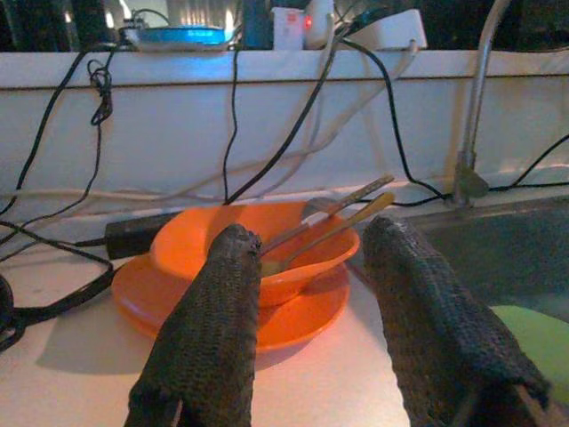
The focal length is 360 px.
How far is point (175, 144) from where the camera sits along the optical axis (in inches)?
18.17

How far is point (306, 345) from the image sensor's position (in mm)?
282

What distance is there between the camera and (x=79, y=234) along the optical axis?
0.46 m

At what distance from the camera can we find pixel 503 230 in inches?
21.77

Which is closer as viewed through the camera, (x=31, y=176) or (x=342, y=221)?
(x=342, y=221)

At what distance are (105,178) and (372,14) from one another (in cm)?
41.5

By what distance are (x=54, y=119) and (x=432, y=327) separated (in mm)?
485

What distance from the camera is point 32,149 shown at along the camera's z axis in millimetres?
422

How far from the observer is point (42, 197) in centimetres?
44.3

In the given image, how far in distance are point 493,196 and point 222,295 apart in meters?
0.66

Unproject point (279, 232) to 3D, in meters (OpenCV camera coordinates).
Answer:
(-0.010, 0.019, 0.401)

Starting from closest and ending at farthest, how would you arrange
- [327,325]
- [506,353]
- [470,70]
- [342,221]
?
[506,353], [327,325], [342,221], [470,70]

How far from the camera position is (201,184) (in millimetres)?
485

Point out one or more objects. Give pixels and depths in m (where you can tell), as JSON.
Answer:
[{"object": "orange plate", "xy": [149, 291]}, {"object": "black adapter", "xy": [134, 234], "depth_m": 0.433}]

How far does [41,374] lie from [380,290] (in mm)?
284

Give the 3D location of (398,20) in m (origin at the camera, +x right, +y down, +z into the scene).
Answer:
(0.143, -0.256, 0.467)

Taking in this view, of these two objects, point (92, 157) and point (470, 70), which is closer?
point (92, 157)

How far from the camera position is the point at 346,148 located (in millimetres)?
537
